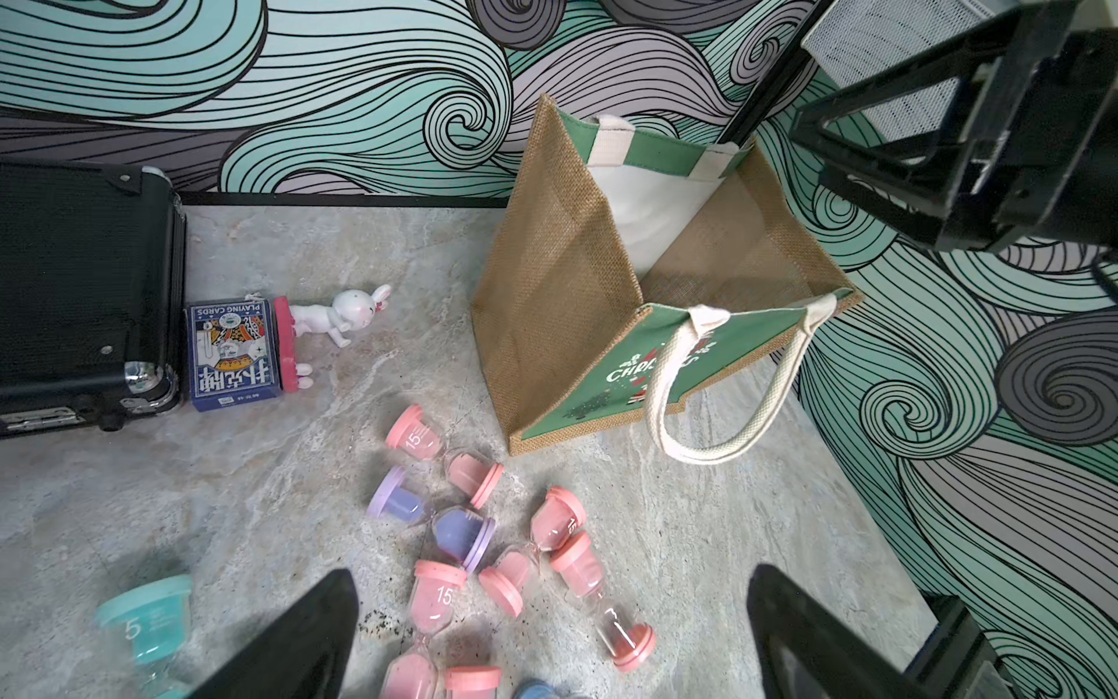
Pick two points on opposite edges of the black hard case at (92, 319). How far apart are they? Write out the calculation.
True size ≈ 20.5 cm
Opposite edges: (92, 163), (92, 424)
Size in pixels = 424 - 163 = 261 px
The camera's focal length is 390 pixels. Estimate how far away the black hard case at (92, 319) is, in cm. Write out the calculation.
Depth = focal length × true size / size in pixels = 390 × 20.5 / 261 = 30.6 cm
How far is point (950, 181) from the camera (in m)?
0.16
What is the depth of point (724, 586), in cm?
43.1
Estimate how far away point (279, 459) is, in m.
0.33
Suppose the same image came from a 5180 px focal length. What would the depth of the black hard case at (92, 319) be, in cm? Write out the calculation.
Depth = focal length × true size / size in pixels = 5180 × 20.5 / 261 = 406.9 cm
